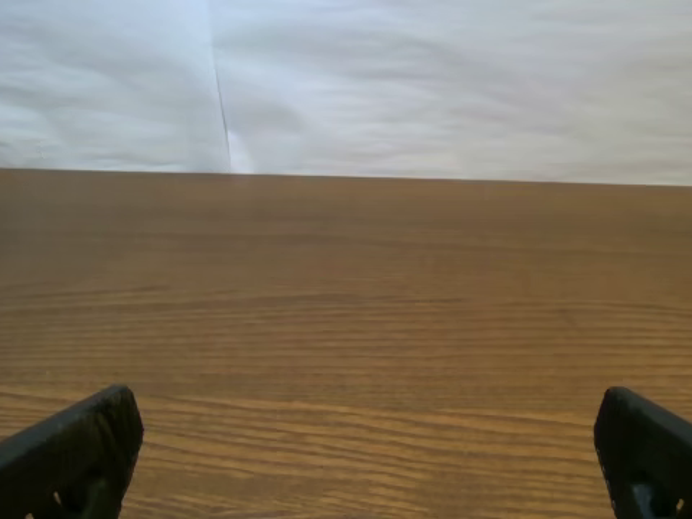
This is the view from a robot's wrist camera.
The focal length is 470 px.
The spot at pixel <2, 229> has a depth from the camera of 20.9 in.
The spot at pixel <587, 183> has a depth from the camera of 23.4 in.
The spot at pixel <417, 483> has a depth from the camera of 10.3 in.
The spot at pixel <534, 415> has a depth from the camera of 11.7 in.
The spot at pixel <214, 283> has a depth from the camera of 17.1 in.
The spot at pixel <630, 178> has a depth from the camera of 23.0 in.
